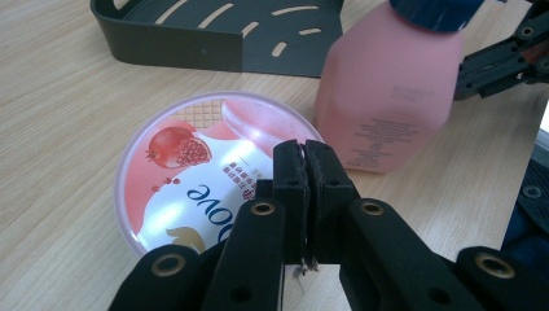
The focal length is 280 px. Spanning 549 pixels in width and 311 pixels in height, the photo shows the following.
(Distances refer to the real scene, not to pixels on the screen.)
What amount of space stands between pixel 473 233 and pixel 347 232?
17.6 cm

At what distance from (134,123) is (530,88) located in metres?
0.38

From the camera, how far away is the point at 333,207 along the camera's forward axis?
3.05 inches

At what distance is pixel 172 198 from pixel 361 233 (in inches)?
3.19

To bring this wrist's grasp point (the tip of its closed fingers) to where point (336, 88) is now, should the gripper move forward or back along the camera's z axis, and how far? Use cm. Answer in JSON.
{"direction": "forward", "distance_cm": 4.4}

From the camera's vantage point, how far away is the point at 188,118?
138 millimetres

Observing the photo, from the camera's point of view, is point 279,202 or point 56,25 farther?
point 56,25

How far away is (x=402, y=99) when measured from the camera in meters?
0.14

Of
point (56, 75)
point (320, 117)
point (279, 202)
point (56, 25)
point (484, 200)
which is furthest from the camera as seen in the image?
point (56, 25)

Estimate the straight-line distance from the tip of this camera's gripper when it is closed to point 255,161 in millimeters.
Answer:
24

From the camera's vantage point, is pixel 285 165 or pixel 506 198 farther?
pixel 506 198

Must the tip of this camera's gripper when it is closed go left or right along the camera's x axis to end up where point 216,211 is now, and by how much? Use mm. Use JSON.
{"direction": "left", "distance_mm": 33}

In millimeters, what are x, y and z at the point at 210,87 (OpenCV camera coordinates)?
(-55, -59, 242)

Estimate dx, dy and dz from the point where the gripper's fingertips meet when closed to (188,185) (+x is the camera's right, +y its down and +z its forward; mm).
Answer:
(-46, 5, 6)

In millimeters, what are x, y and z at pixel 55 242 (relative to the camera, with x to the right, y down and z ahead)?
(-132, 52, 168)

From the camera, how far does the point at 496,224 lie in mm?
202

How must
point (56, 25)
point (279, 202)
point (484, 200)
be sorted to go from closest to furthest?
1. point (279, 202)
2. point (484, 200)
3. point (56, 25)

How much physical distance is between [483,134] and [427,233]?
0.389 ft

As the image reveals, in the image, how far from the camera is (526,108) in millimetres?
268

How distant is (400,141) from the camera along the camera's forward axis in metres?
0.17

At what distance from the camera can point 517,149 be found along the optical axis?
9.45 inches

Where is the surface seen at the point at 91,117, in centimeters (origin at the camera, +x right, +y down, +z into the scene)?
(-14.2, -3.0, 21.5)

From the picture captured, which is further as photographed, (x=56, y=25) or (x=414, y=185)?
(x=56, y=25)

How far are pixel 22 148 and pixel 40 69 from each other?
7.9 cm

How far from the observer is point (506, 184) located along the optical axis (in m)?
0.22

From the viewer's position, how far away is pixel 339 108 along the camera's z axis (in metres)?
0.16

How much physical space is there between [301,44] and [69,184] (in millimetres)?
229
